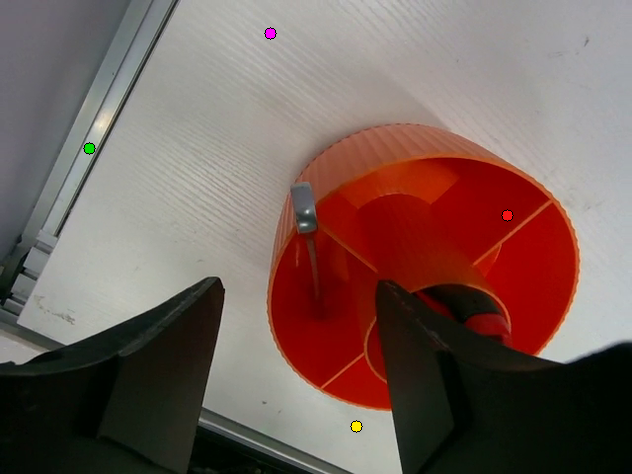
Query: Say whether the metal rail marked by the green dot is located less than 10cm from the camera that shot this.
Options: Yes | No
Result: No
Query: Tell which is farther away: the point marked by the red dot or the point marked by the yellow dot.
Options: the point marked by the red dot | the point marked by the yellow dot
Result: the point marked by the yellow dot
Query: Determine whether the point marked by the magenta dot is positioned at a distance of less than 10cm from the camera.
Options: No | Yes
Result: No
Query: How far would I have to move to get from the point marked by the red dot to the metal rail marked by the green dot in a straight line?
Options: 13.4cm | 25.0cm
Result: 25.0cm
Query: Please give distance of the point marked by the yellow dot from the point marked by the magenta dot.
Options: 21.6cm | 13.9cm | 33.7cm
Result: 33.7cm
